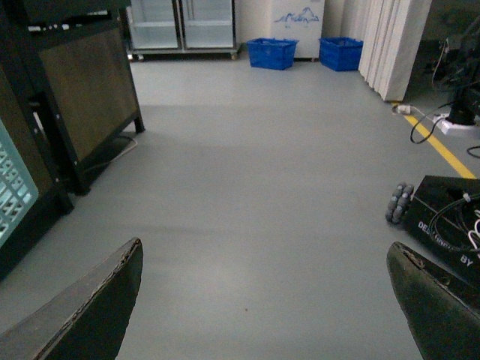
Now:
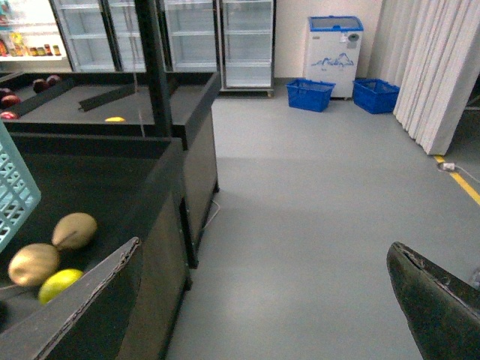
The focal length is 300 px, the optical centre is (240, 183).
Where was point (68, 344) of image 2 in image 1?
on the gripper
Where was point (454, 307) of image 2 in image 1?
on the gripper
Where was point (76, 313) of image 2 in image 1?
on the gripper
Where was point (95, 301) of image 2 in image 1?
on the gripper
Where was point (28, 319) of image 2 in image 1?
on the gripper
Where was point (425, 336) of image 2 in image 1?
on the gripper
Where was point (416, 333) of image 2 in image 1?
on the gripper
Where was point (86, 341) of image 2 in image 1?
on the gripper
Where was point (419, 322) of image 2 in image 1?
on the gripper
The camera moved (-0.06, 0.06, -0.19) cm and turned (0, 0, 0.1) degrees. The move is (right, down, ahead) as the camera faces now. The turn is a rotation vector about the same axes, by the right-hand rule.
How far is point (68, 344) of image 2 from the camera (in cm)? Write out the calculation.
Match in image 1: it moves with the camera, so can't triangulate
Estimated depth ≈ 6.4 cm
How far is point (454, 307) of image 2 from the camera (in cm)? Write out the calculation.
Match in image 1: it moves with the camera, so can't triangulate
Estimated depth ≈ 7.1 cm
